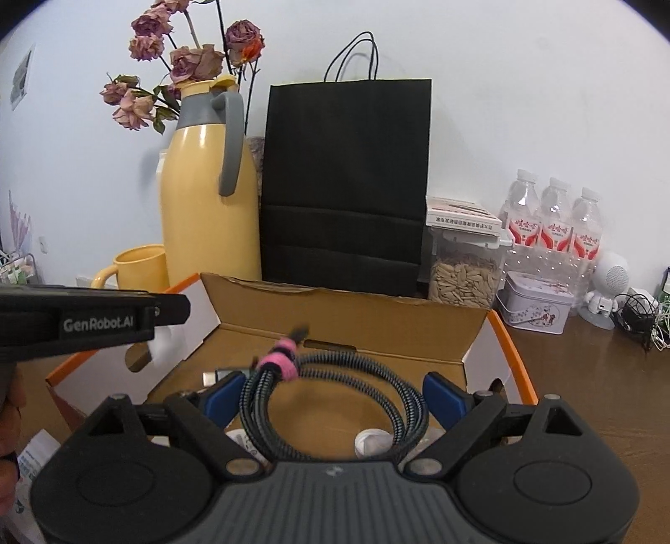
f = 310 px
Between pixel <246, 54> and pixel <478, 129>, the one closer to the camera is pixel <246, 54>.
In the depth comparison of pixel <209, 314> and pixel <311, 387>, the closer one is pixel <311, 387>.
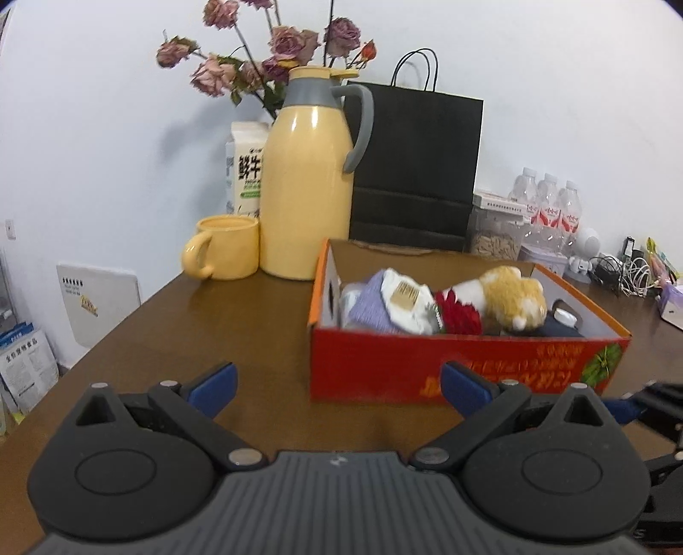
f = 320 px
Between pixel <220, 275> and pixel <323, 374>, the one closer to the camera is pixel <323, 374>.
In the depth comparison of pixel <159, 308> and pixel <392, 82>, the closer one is pixel <159, 308>.
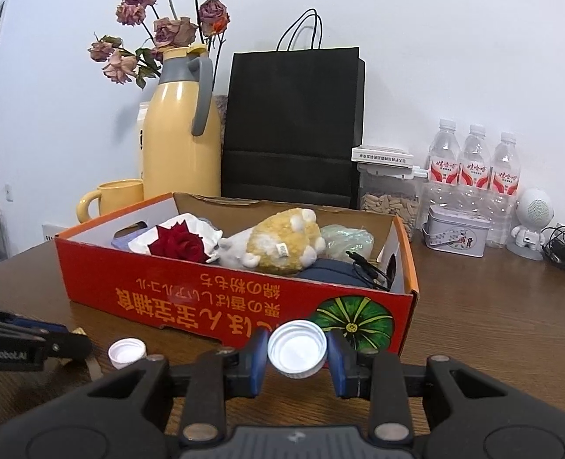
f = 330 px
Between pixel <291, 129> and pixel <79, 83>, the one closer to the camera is pixel <291, 129>.
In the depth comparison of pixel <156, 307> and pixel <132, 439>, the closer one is pixel <132, 439>.
